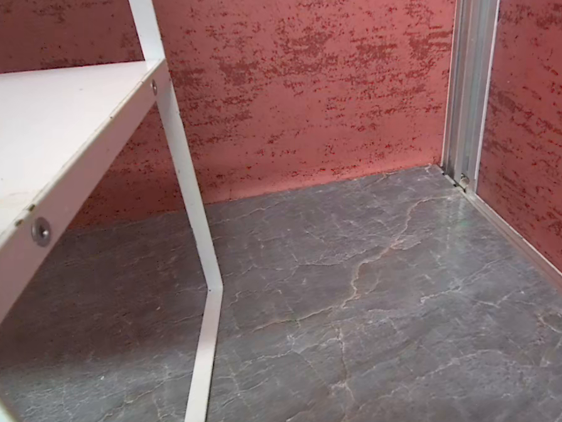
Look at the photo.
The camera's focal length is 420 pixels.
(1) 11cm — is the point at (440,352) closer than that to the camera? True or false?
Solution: False
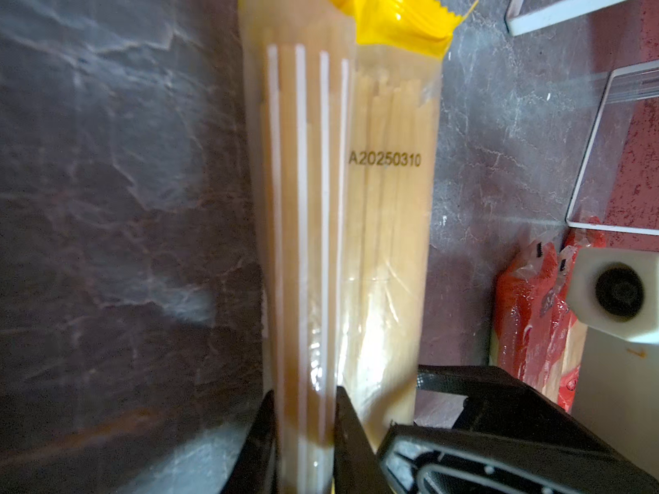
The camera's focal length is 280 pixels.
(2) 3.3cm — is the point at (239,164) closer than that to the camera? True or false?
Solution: False
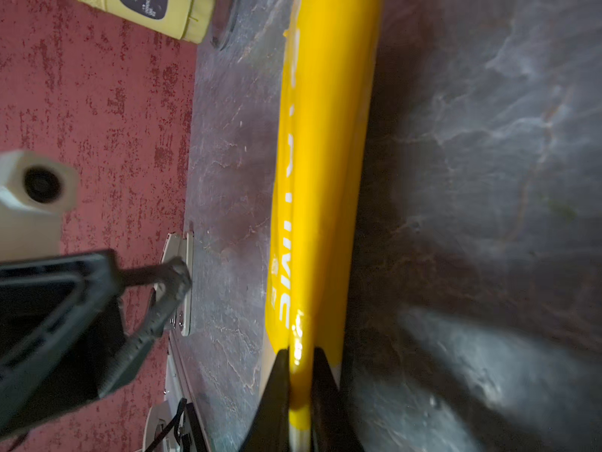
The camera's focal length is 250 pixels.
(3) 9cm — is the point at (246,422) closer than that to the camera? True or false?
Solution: False
